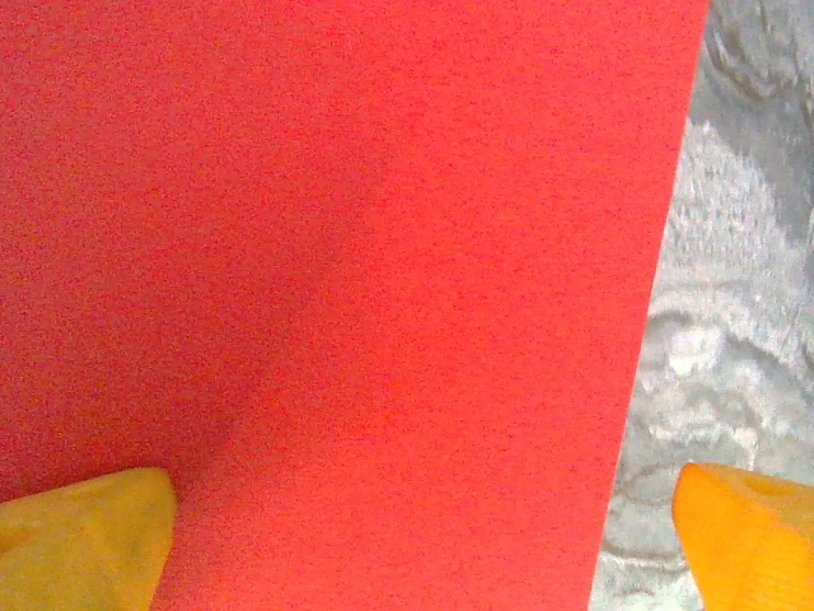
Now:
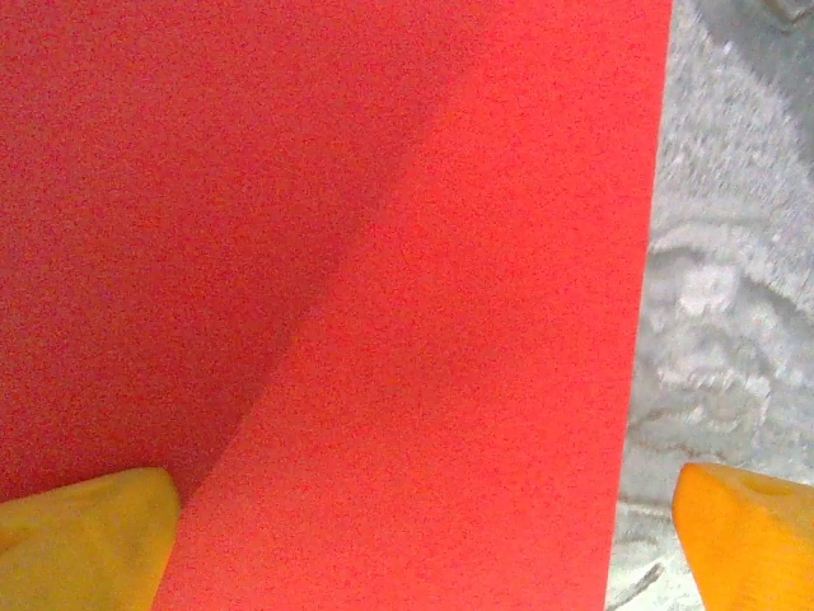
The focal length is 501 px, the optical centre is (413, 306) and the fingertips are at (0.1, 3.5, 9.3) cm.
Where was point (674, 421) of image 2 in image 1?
[666, 476]
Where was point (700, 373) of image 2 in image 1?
[689, 428]
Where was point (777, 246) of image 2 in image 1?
[759, 305]
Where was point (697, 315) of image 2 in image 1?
[686, 374]
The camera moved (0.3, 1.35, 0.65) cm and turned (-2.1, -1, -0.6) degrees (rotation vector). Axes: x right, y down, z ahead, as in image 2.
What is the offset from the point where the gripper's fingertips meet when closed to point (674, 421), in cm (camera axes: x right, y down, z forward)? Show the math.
Match in image 1: (666, 476)
Lens distortion: small
Without the rotation = (666, 476) rotated by (2.1, 1, 0.6) degrees = (672, 460)
Parallax in y = 460 - 421 = 39 px
Pixels from centre = 460 - 306 = 154 px
Depth = (focal length * move down - pixels from centre * move ahead) / parallax = (501 * 1.35 - 154 * 0.65) / 39 = (676.35 - 100.1) / 39 = 576.25 / 39 = 14.8 cm
Right of the camera = (x - centre x) * depth / focal length = (674 - 413) * 14.8 / 501 = 7.7 cm
Down from the camera = (y - centre y) * depth / focal length = (421 - 306) * 14.8 / 501 = 3.4 cm
Offset = (right, down, depth) - fingertips = (7.7, 3.4, 14.8) - (0.1, 3.5, 9.3) = (7.6, -0.1, 5.5) cm
Is that point where the fingertips would close? no
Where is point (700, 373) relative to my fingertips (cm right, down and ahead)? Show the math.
Match in image 1: (689, 428)
Lens distortion: small
Without the rotation = (689, 428) rotated by (2.1, 1, 0.6) degrees = (697, 413)
Parallax in y = 413 - 373 = 40 px
Pixels from centre = 413 - 306 = 107 px
Depth = (focal length * move down - pixels from centre * move ahead) / parallax = (501 * 1.35 - 107 * 0.65) / 40 = (676.35 - 69.55) / 40 = 606.8 / 40 = 15.2 cm
Right of the camera = (x - centre x) * depth / focal length = (700 - 413) * 15.2 / 501 = 8.7 cm
Down from the camera = (y - centre y) * depth / focal length = (373 - 306) * 15.2 / 501 = 2.0 cm
Offset = (right, down, depth) - fingertips = (8.7, 2.0, 15.2) - (0.1, 3.5, 9.3) = (8.6, -1.5, 5.9) cm
Is that point where the fingertips would close? no
